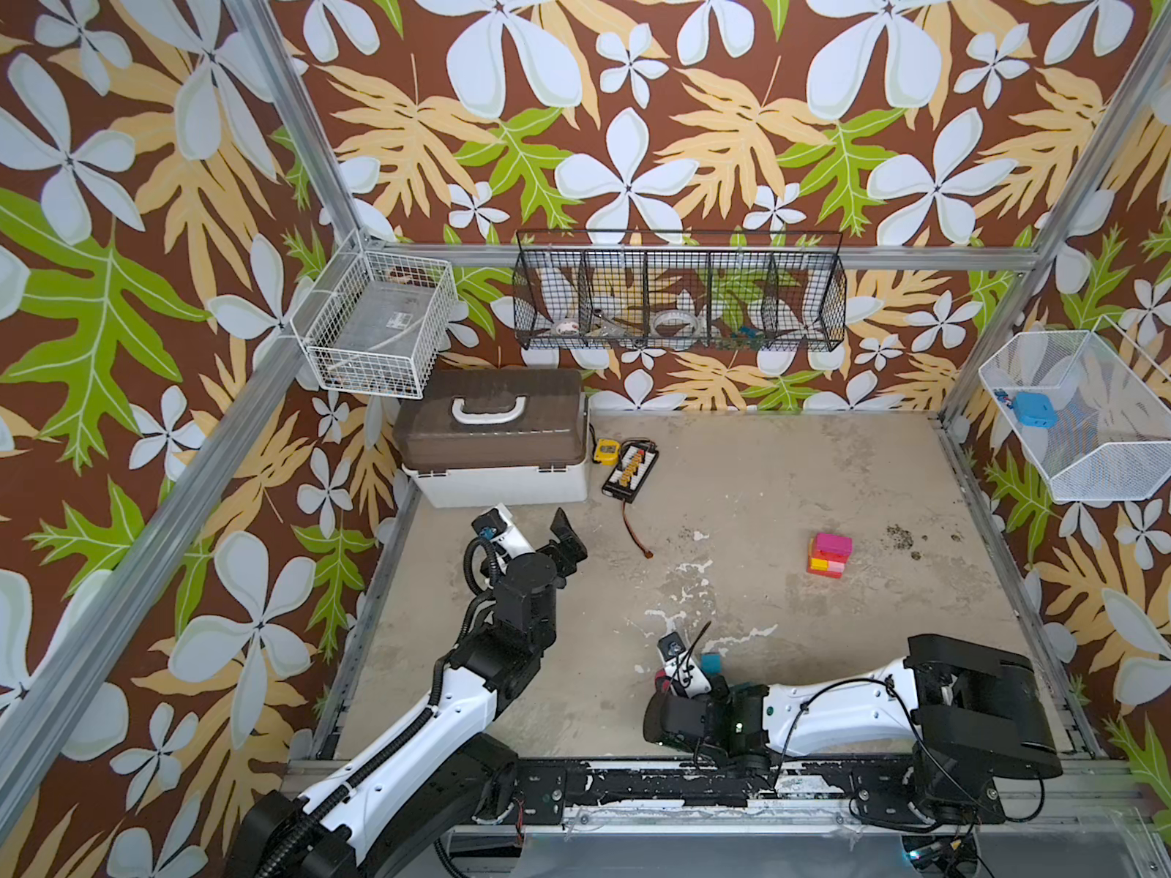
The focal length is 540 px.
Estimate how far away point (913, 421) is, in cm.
124.3
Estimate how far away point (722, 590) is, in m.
0.957
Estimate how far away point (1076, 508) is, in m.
0.880
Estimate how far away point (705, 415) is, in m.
1.264
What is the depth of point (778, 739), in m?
0.552
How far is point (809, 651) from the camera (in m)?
0.897
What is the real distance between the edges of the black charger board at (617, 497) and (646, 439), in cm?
14.9
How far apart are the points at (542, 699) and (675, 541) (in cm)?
35.6
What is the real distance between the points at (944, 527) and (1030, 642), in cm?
23.8
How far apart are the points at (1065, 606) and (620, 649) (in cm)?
75.7
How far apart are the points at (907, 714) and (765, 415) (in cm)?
86.1
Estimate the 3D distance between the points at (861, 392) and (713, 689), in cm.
77.3
